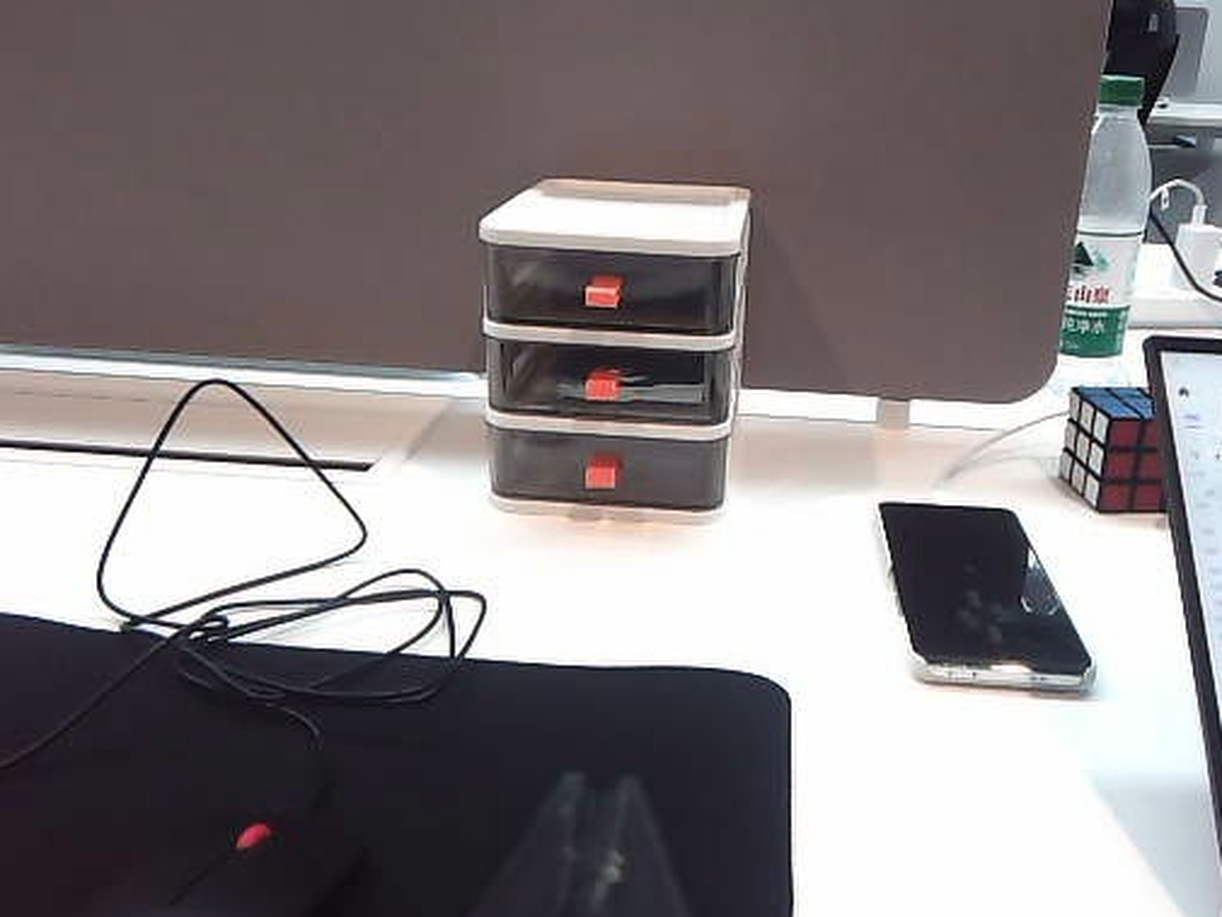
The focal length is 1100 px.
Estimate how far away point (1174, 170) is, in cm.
330.8
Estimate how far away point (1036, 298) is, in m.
0.691
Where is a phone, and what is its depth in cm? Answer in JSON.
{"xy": [978, 606], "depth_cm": 49.0}
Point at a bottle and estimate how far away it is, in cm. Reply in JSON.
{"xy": [1114, 206], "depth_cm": 81.8}
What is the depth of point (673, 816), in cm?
36.6
